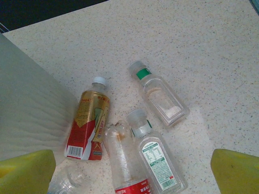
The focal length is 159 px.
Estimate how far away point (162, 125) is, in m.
0.343
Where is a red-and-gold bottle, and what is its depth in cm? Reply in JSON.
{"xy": [89, 123], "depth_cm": 30.4}
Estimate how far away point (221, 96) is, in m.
0.339
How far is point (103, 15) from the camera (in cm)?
48.9
